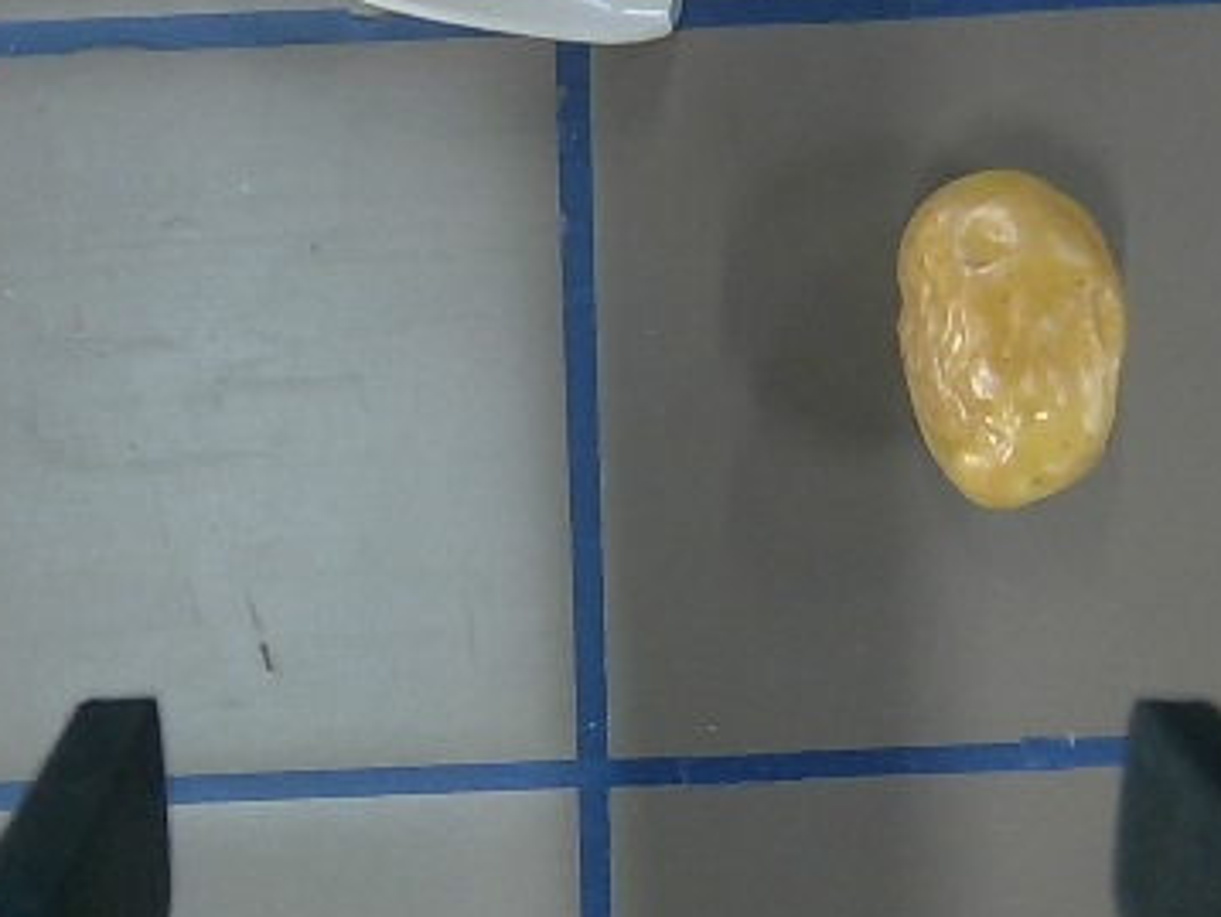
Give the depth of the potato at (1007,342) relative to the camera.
I'd say 17.0 inches.
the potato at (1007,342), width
Probably around 2.4 inches.
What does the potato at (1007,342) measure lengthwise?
3.7 inches or so.
